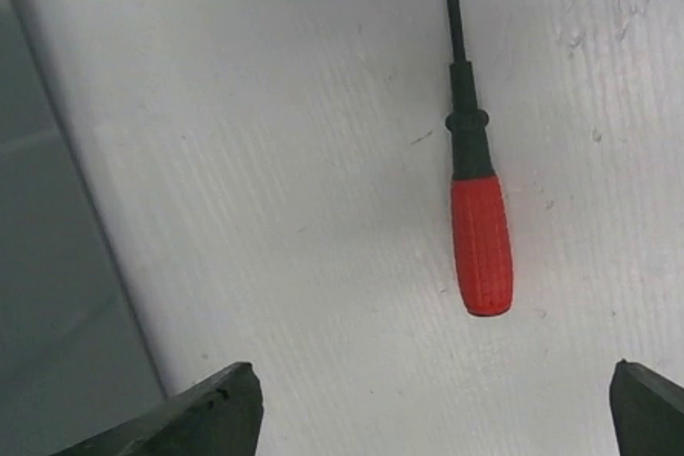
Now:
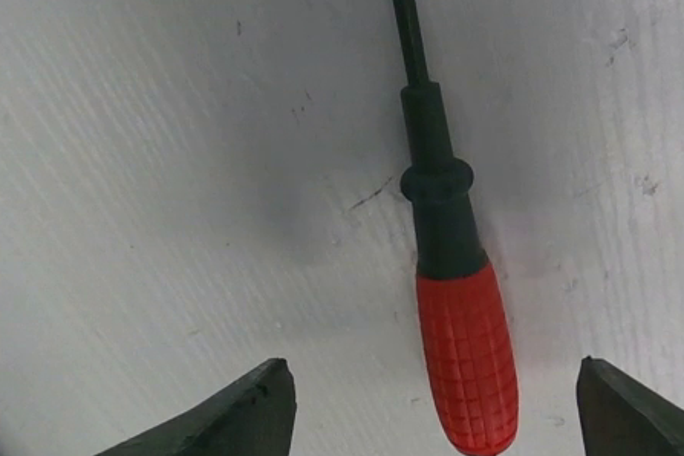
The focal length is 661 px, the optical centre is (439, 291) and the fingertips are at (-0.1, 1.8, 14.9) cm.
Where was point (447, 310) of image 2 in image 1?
[469, 200]
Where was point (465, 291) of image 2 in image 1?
[481, 188]
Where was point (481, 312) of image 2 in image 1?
[490, 204]
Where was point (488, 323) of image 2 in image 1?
[495, 212]
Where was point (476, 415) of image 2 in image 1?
[485, 278]
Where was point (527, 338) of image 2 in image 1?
[521, 243]
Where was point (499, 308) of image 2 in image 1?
[503, 210]
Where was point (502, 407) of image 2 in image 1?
[502, 276]
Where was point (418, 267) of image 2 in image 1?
[453, 174]
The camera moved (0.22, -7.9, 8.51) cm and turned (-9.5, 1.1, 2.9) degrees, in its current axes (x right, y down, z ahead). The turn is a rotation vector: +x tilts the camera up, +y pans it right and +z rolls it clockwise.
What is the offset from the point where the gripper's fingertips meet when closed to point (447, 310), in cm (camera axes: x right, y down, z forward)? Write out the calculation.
In image 1: (469, 200)
Lens distortion: small
Corrected for the turn = (469, 200) rotated by (9.5, -1.1, -2.9) degrees = (450, 84)
Parallax in y = 84 - 310 = -226 px
Pixels from centre = 84 - 291 = -207 px
Depth = (focal length · move down - pixels from centre · move ahead) / parallax = (661 · (-7.9) - (-207) · 8.51) / (-226) = (-5221.9 - (-1761.57)) / (-226) = -3460.33 / (-226) = 15.3 cm
Right of the camera = (x - centre x) · depth / focal length = (447 - 439) · 15.3 / 661 = 0.2 cm
Down from the camera = (y - centre y) · depth / focal length = (310 - 291) · 15.3 / 661 = 0.4 cm
From the fingertips = (right, down, depth) - fingertips = (0.2, 0.4, 15.3) - (-0.1, 1.8, 14.9) = (0.3, -1.4, 0.4) cm
Between the fingers? maybe
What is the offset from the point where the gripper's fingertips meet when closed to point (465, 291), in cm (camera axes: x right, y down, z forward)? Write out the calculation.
In image 1: (481, 188)
Lens distortion: small
Corrected for the turn = (481, 188) rotated by (9.5, -1.1, -2.9) degrees = (461, 70)
Parallax in y = 70 - 291 = -221 px
Pixels from centre = 70 - 291 = -221 px
Depth = (focal length · move down - pixels from centre · move ahead) / parallax = (661 · (-7.9) - (-221) · 8.51) / (-221) = (-5221.9 - (-1880.71)) / (-221) = -3341.19 / (-221) = 15.1 cm
Right of the camera = (x - centre x) · depth / focal length = (465 - 439) · 15.1 / 661 = 0.6 cm
Down from the camera = (y - centre y) · depth / focal length = (291 - 291) · 15.1 / 661 = 0.0 cm
From the fingertips = (right, down, depth) - fingertips = (0.6, 0.0, 15.1) - (-0.1, 1.8, 14.9) = (0.7, -1.8, 0.2) cm
Between the fingers? maybe
